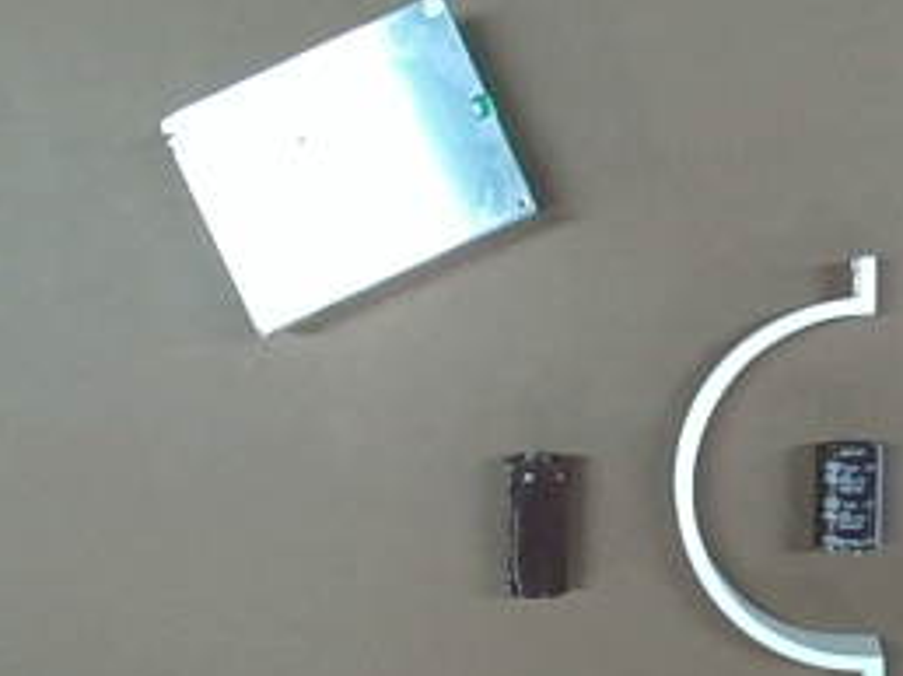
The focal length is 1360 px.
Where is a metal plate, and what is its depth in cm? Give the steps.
Position in the image: (351, 162)
Endpoints: (211, 228), (492, 101)
Apparent size = √((492 - 211)² + (228 - 101)²) = 308 px
Actual size ≈ 13.0 cm
Depth = focal length × actual size / apparent size = 1360 × 13.0 / 308 = 57.4 cm
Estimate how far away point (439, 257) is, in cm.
60.8
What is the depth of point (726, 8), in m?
0.60
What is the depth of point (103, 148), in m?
0.60
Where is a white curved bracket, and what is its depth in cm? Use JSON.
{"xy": [852, 653], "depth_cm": 60.9}
